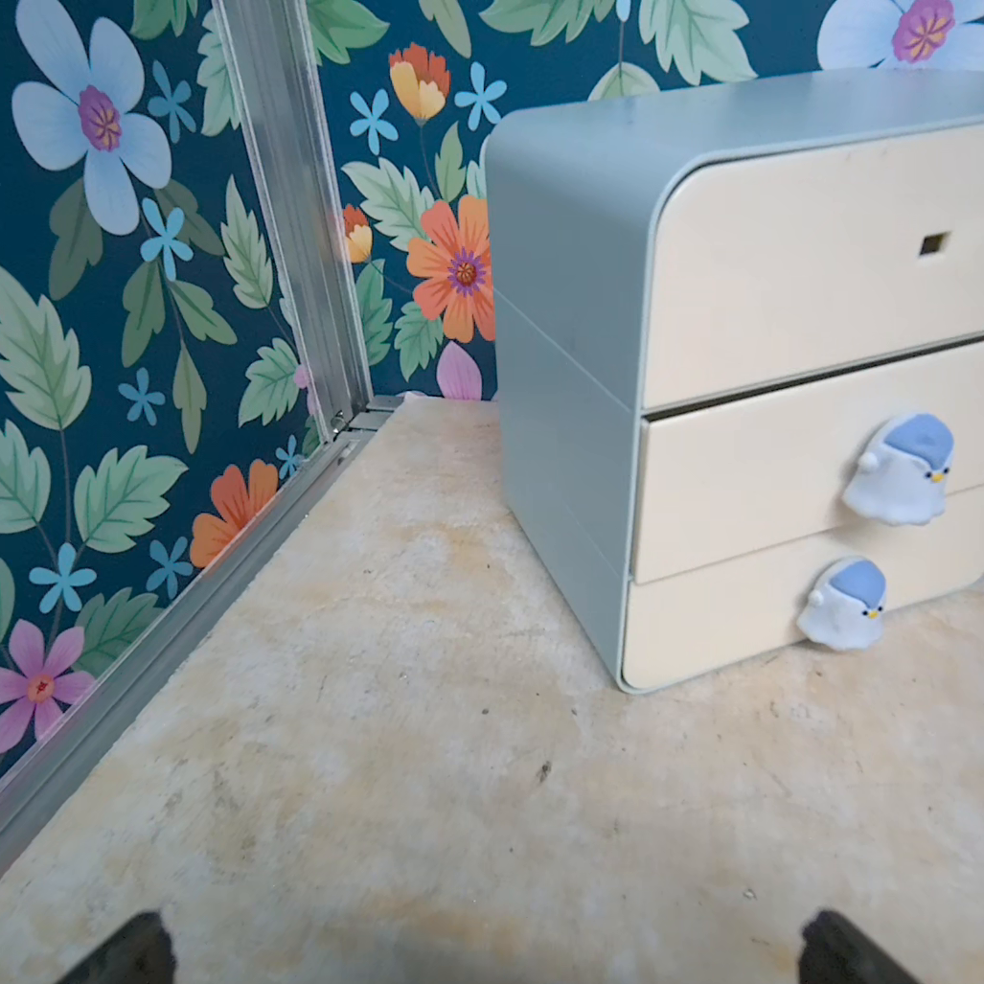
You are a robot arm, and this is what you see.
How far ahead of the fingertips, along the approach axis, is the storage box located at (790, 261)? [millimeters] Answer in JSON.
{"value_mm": 113}

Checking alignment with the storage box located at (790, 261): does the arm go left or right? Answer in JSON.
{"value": "right"}

